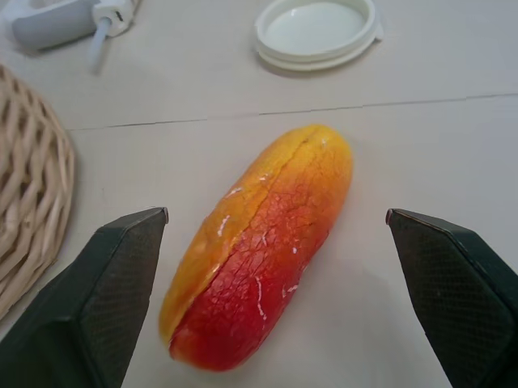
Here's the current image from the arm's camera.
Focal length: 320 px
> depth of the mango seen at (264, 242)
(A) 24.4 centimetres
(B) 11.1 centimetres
(B) 11.1 centimetres
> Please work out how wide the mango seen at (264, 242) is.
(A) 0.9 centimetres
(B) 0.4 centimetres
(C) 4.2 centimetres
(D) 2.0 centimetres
(C) 4.2 centimetres
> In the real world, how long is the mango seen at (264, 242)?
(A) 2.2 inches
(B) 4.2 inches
(B) 4.2 inches
